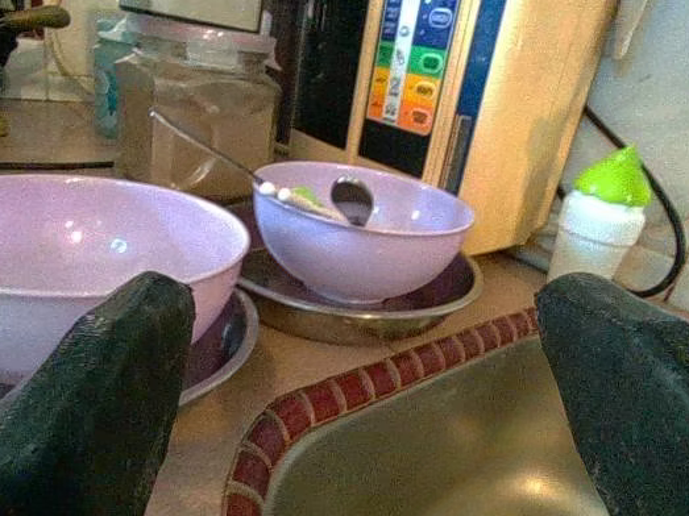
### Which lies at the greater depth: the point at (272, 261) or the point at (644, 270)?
The point at (644, 270).

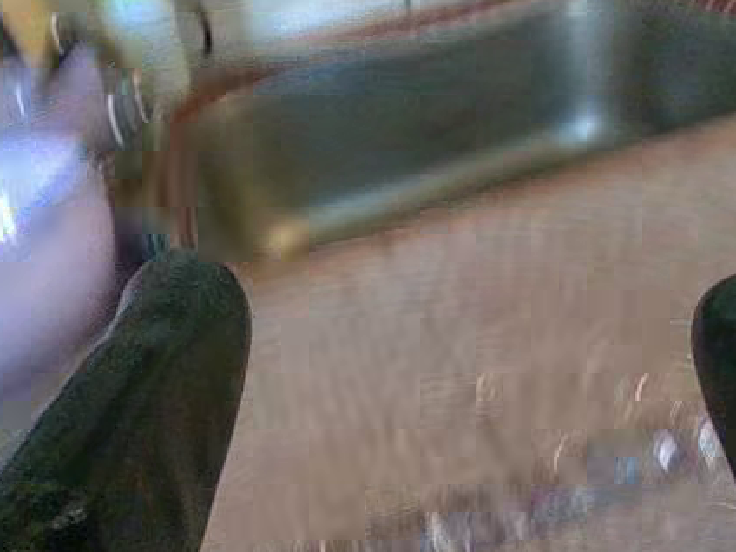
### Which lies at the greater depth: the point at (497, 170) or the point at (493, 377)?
The point at (497, 170).

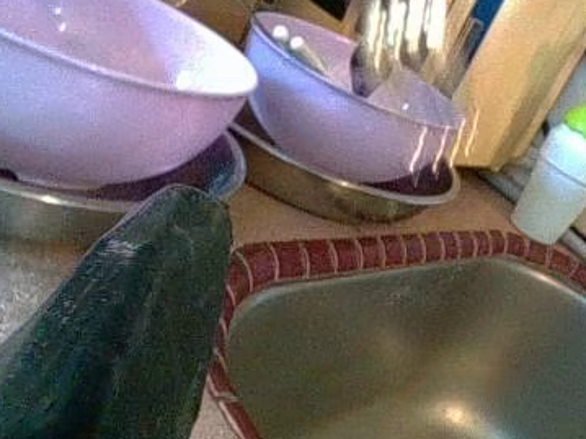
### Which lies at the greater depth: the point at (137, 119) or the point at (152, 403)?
The point at (137, 119).

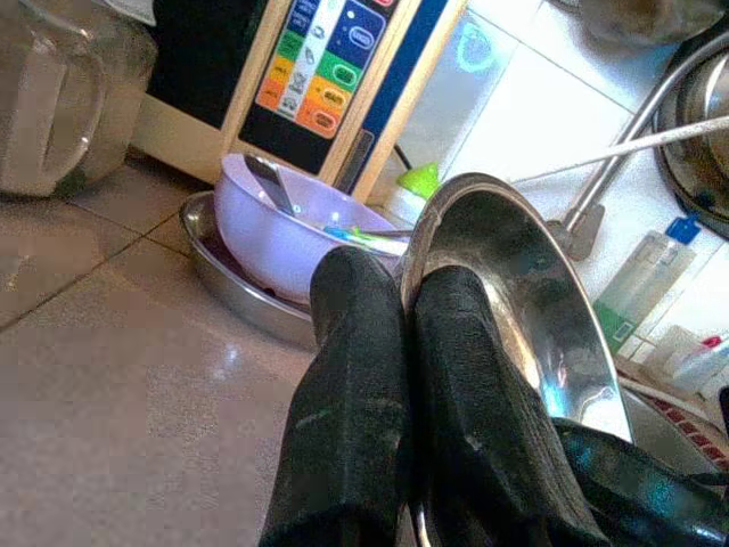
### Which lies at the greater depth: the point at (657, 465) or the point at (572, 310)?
The point at (572, 310).

